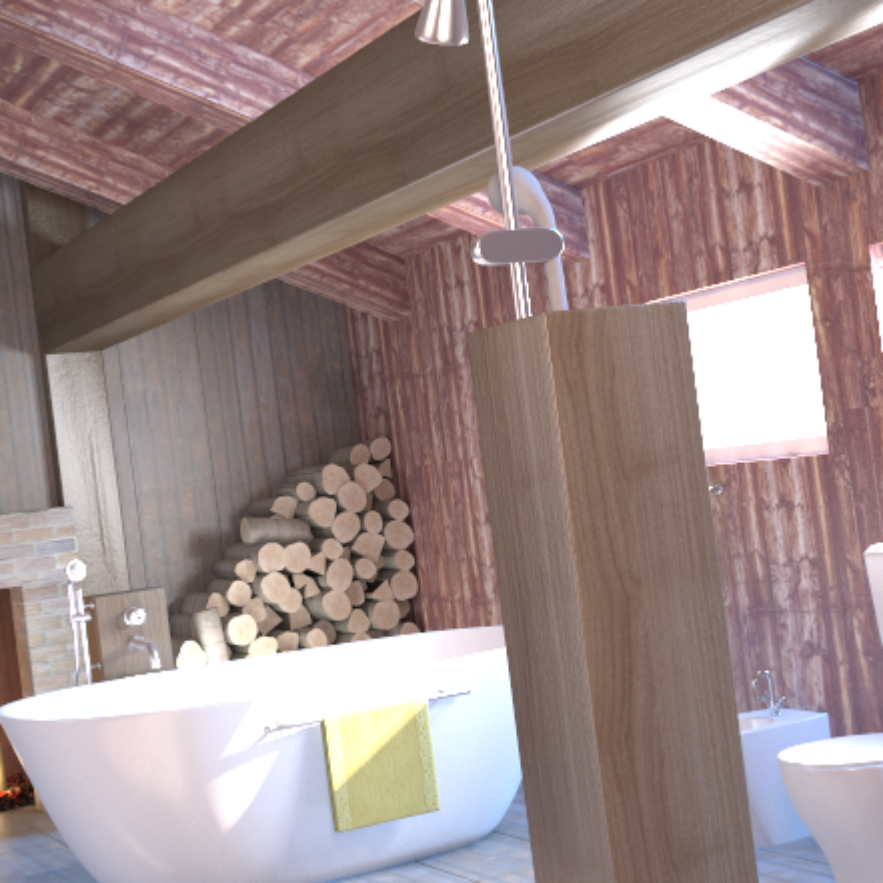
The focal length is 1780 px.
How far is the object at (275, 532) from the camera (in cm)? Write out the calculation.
Opposite edges: (239, 529), (311, 532)
Actual size ≈ 32.5 cm
Apparent size = √((311 − 239)² + (532 − 529)²) = 72 px
Depth = focal length × actual size / apparent size = 1780 × 32.5 / 72 = 803.5 cm
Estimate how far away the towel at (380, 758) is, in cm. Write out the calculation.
Opposite edges: (375, 707), (388, 821)
Actual size ≈ 35.6 cm
Apparent size = √((388 − 375)² + (821 − 707)²) = 115 px
Depth = focal length × actual size / apparent size = 1780 × 35.6 / 115 = 551.0 cm
